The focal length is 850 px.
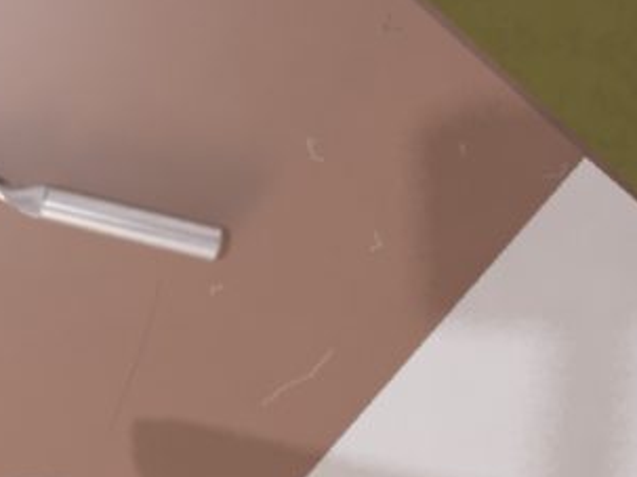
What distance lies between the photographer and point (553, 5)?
1115 millimetres

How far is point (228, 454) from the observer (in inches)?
6.54

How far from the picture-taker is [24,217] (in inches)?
5.98

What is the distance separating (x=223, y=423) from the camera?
16.5 cm

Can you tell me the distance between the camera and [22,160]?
150mm

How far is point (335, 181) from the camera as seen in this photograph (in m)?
0.159

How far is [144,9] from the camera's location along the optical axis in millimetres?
149

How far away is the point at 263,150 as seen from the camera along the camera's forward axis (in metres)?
0.156

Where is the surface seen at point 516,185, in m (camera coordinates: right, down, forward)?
(0.036, -0.009, 0.165)

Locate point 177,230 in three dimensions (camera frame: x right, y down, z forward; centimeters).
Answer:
(-2.5, -0.1, 15.0)

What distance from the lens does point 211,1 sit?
150 mm

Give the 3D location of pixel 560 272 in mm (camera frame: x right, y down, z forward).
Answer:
(45, 7, 169)
